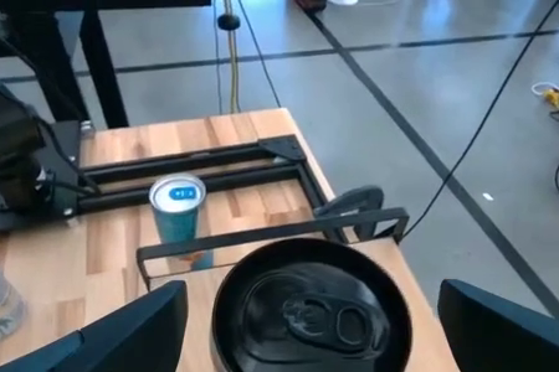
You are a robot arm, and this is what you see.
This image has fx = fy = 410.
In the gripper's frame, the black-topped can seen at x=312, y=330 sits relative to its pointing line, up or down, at 0.4 inches down.
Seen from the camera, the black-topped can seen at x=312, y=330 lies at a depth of 4.5 inches.
